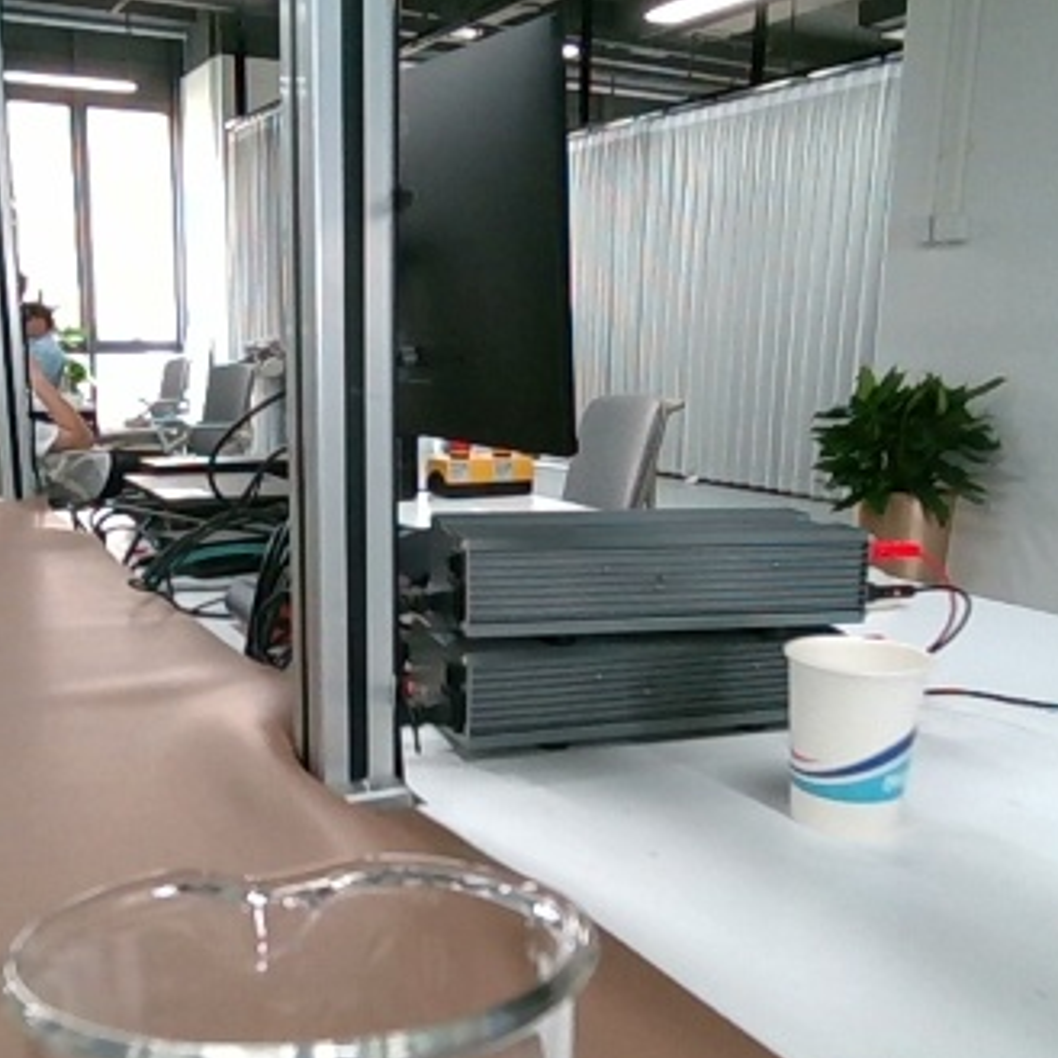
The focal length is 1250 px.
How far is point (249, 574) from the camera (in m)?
1.224
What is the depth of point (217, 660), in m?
0.853
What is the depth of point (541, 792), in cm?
64.7
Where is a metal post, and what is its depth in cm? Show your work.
Pixel: (358, 593)
Edge pixels: (288, 336), (391, 335)
Size in pixels = √((391 − 288)² + (336 − 335)²) = 103 px
True size ≈ 4.6 cm
Depth = focal length × true size / size in pixels = 1250 × 4.6 / 103 = 55.8 cm
